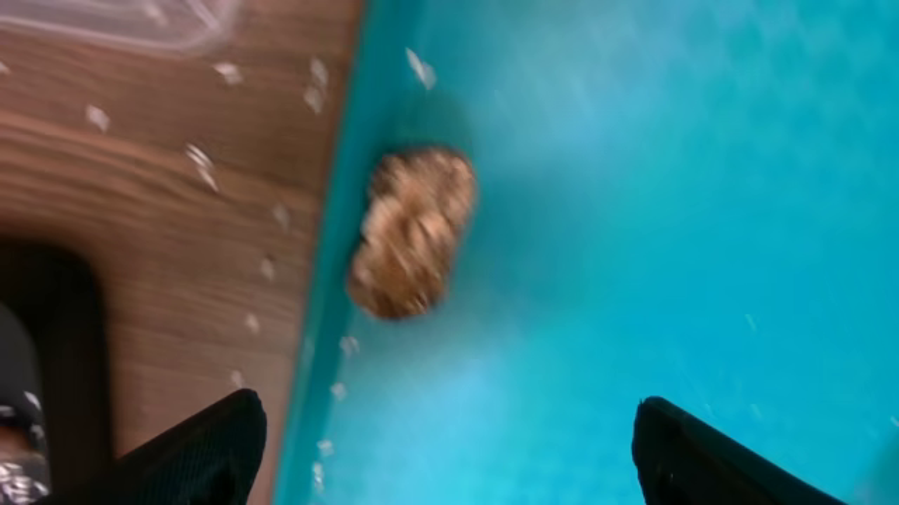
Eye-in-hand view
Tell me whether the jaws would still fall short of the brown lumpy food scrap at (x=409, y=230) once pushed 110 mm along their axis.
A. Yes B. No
B

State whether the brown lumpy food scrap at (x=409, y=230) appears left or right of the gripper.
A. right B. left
B

